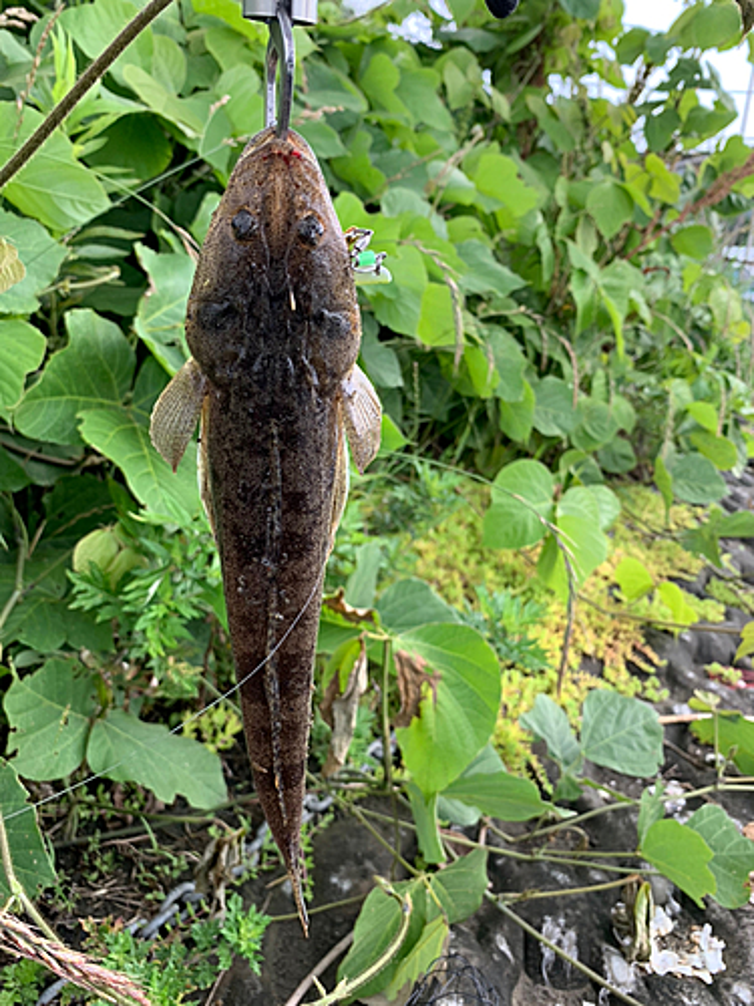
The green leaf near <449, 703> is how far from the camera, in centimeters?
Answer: Relative to the camera, the green leaf near <449, 703> sits at a depth of 75.2 centimeters.
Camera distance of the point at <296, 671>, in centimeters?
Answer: The point at <296, 671> lies at roughly 50.8 centimeters from the camera.
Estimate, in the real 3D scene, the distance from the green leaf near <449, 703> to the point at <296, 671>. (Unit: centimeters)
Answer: The 3D distance between the green leaf near <449, 703> and the point at <296, 671> comes to 26.8 centimeters.
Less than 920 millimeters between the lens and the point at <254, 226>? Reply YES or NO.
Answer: YES
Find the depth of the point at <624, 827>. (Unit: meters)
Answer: Relative to the camera, the point at <624, 827> sits at a depth of 0.966 meters.
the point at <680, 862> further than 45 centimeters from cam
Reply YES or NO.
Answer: YES
